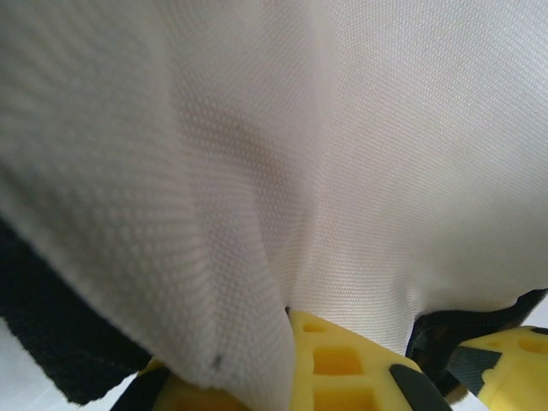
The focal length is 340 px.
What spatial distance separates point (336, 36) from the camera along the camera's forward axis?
9.7 cm

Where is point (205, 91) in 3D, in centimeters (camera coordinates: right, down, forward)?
(-1.5, -2.4, 7.1)

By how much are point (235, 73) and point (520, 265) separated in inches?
6.17

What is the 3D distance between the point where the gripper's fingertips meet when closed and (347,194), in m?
0.051

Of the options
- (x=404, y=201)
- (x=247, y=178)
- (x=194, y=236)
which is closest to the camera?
(x=194, y=236)

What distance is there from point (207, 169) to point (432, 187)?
3.90 inches

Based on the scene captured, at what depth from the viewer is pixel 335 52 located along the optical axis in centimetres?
9.9

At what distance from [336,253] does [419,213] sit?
44 millimetres

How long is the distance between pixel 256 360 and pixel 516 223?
0.142m

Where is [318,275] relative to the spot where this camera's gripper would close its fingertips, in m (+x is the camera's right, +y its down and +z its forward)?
(0.013, -0.011, 0.020)

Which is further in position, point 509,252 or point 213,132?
point 509,252

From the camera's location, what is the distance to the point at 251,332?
63 millimetres

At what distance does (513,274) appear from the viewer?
15.6 cm

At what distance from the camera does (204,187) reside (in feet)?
0.225

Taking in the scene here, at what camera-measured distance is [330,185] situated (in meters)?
0.112

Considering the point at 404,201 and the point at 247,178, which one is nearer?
the point at 247,178

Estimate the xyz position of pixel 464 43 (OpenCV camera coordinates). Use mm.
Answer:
(62, -52, 109)

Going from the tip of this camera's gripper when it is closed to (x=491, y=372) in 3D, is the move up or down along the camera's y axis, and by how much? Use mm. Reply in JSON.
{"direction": "down", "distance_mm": 36}

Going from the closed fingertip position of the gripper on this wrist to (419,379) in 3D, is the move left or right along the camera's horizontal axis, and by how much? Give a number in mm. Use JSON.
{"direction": "right", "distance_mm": 24}

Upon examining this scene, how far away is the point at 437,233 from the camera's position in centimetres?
14.2

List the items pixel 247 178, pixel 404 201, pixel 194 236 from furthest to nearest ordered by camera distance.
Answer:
pixel 404 201
pixel 247 178
pixel 194 236

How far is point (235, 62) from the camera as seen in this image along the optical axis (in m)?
0.077

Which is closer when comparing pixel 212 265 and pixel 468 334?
pixel 212 265

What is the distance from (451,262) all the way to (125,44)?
0.148 meters

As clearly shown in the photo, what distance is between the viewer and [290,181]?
3.61 inches

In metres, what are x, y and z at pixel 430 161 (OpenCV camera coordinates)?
(0.060, -0.016, 0.128)

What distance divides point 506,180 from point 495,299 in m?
0.061
